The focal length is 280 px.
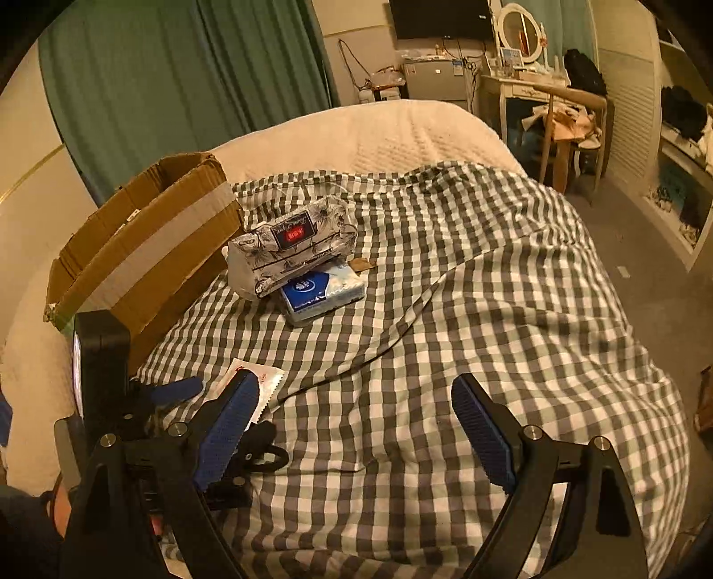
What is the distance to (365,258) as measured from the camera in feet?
0.976

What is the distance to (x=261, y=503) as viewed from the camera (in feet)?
0.482

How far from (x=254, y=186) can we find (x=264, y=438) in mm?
396

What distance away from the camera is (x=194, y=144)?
1.450 meters

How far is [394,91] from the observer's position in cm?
137.3

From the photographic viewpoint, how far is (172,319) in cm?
29.3

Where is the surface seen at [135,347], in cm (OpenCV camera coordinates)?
(-26.6, 5.9, 24.8)

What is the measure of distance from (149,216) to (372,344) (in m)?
0.261

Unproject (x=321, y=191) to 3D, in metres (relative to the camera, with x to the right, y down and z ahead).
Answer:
(-0.050, -0.156, 0.377)

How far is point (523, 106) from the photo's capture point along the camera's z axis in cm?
120.5

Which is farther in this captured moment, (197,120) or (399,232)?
(197,120)

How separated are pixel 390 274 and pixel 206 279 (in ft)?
0.765

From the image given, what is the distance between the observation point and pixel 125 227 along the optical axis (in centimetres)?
19.8

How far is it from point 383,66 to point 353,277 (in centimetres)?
213.8

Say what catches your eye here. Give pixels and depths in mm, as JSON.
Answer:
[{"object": "open cardboard box", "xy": [147, 249], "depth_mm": 229}]

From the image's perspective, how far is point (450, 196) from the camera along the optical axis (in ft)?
1.026

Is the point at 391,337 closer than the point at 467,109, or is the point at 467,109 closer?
the point at 391,337

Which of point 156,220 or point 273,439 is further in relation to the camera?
point 156,220
